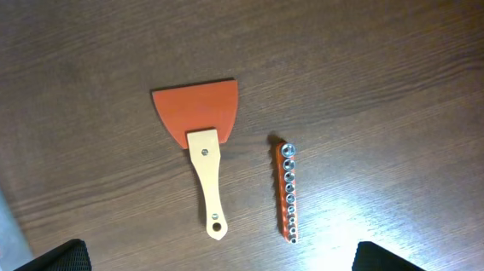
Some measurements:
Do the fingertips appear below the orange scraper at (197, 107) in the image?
Yes.
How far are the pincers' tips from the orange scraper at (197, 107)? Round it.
About 24 centimeters straight-line.
